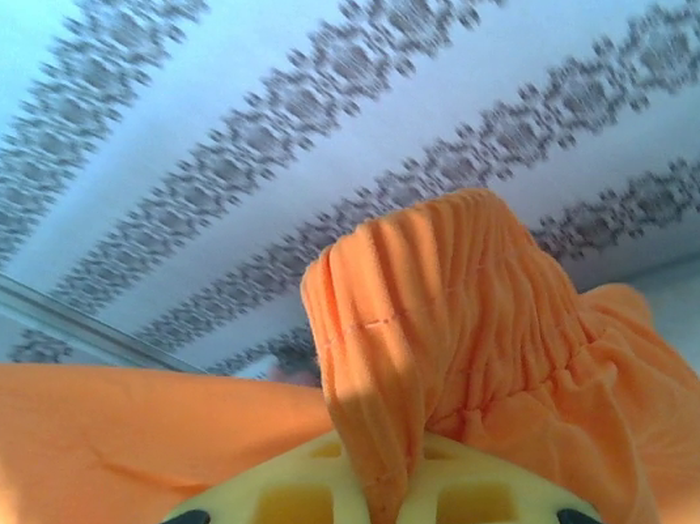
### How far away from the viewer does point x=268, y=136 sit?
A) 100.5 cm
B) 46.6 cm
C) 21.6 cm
B

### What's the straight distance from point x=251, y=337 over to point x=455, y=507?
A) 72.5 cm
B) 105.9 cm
A

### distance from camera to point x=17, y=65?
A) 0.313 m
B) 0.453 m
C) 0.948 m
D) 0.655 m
B

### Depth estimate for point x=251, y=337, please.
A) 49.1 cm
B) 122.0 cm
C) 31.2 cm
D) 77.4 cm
D

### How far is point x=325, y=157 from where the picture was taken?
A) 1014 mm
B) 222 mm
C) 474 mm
C

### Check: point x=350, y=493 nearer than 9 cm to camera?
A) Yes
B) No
A

